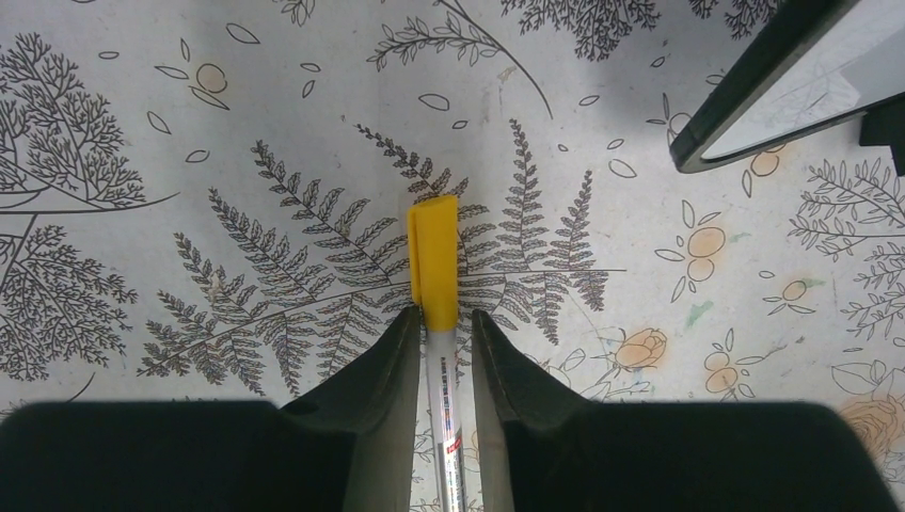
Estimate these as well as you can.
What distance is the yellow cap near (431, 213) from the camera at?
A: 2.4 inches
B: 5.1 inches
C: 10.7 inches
B
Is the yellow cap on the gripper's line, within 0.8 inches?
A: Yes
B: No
B
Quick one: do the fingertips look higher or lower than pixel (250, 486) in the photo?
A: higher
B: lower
A
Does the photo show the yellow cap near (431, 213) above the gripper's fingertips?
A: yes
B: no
A
